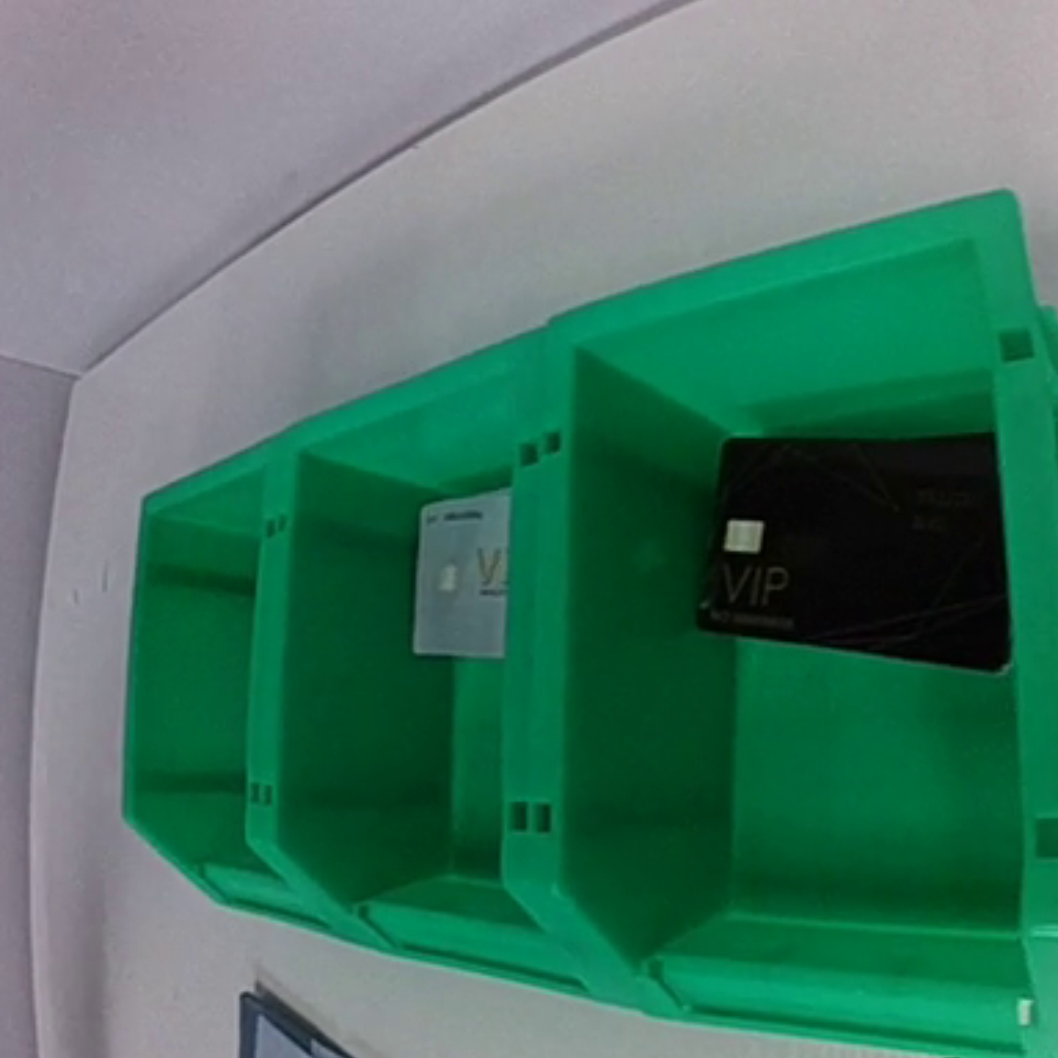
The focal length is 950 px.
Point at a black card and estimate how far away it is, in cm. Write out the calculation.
Location: (861, 552)
Endpoints: (854, 439), (854, 651)
Size in pixels = 651 − 439 = 212 px
True size ≈ 5.4 cm
Depth = focal length × true size ÷ size in pixels = 950 × 5.4 ÷ 212 = 24.2 cm
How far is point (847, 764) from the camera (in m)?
0.252
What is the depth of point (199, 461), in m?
0.510
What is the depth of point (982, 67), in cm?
24.5
